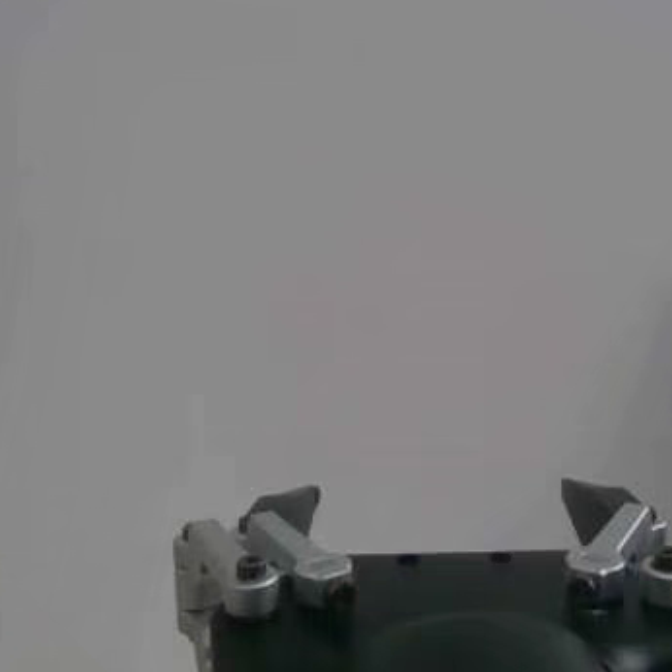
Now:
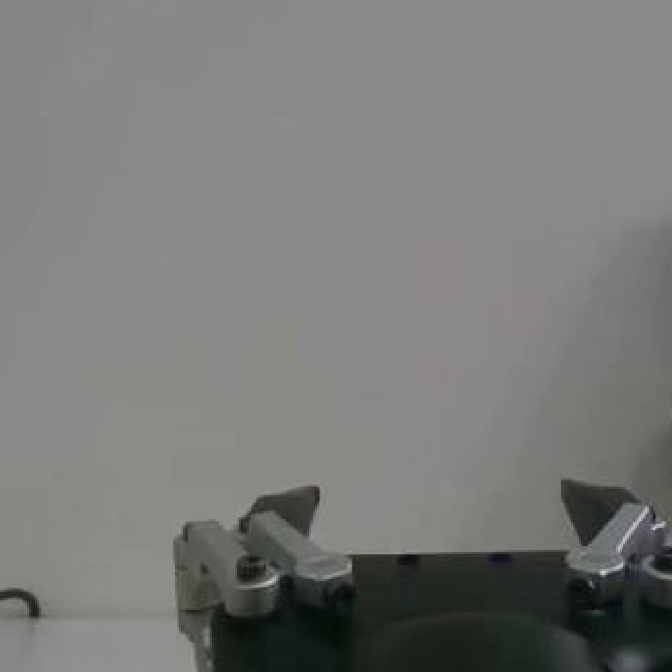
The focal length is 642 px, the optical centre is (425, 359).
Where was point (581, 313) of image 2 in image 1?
[639, 371]
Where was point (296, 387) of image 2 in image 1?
[355, 466]
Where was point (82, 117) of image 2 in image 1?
[136, 212]
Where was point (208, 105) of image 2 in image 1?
[257, 191]
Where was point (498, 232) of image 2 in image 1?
[549, 294]
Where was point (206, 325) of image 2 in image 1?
[264, 408]
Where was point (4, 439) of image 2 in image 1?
[70, 536]
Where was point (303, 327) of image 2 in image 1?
[360, 404]
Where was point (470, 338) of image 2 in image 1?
[528, 405]
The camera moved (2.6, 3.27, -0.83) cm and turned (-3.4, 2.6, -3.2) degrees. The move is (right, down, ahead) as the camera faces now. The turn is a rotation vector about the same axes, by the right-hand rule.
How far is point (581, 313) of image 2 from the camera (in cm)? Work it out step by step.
Same point in image 1: (639, 371)
Lens distortion: small
With the camera's turn undone = (639, 371) rotated by (3.4, -2.6, 3.2) degrees = (607, 344)
Shift in y = 344 - 313 = 31 px
Pixels from centre = 344 - 359 = -15 px
Depth = (focal length * move down - pixels from centre * move ahead) / shift = (642 * 3.27 - (-15) * (-0.83)) / 31 = (2099.34 - 12.45) / 31 = 2086.89 / 31 = 67.3 cm
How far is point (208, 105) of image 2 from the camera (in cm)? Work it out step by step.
Same point in image 1: (257, 191)
Lens distortion: small
With the camera's turn undone = (257, 191) rotated by (3.4, -2.6, 3.2) degrees = (233, 137)
Shift in y = 137 - 105 = 32 px
Pixels from centre = 137 - 359 = -222 px
Depth = (focal length * move down - pixels from centre * move ahead) / shift = (642 * 3.27 - (-222) * (-0.83)) / 32 = (2099.34 - 184.26) / 32 = 1915.08 / 32 = 59.8 cm
